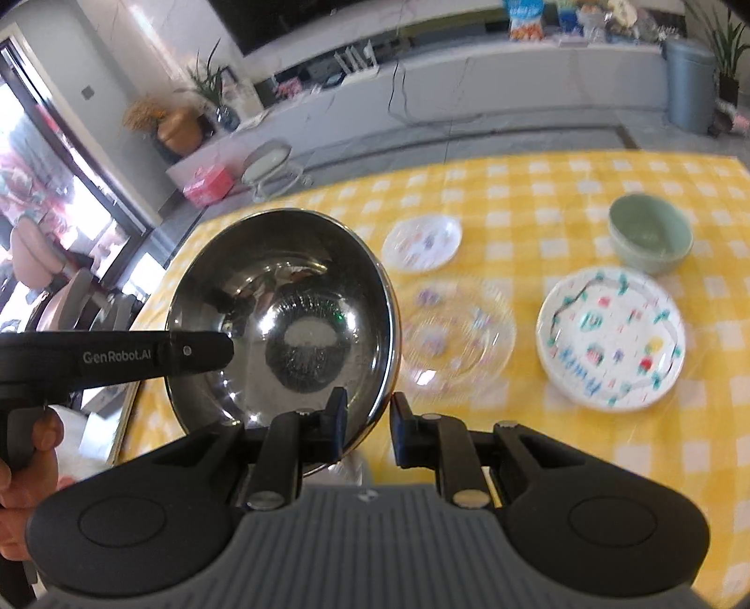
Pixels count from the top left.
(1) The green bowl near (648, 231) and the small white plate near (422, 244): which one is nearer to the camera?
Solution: The green bowl.
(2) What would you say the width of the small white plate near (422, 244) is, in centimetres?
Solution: Probably around 9.6 cm.
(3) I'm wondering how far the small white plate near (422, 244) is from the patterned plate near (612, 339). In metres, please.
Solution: Around 0.244 m, point to point.
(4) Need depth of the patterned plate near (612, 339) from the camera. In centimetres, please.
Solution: Roughly 25.3 cm from the viewpoint.
